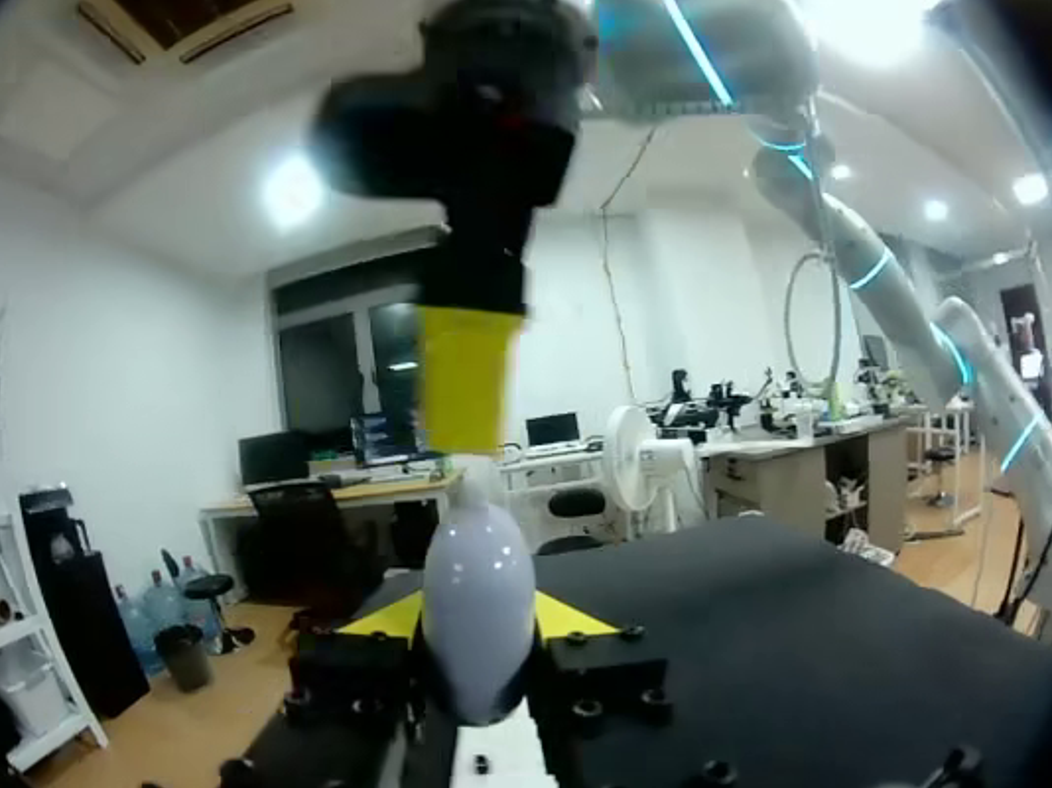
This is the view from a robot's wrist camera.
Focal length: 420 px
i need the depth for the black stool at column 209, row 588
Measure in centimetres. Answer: 168.5 centimetres
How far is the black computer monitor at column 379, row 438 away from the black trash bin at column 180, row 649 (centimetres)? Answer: 157.2 centimetres
